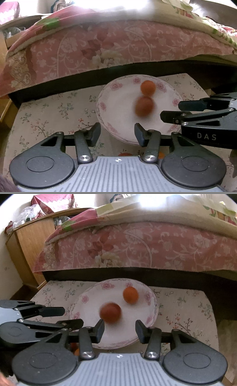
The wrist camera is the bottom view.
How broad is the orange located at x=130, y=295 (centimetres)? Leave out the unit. 3.3
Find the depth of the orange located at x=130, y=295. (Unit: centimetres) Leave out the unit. 23.2
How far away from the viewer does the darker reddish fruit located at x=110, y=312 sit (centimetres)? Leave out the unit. 20.4
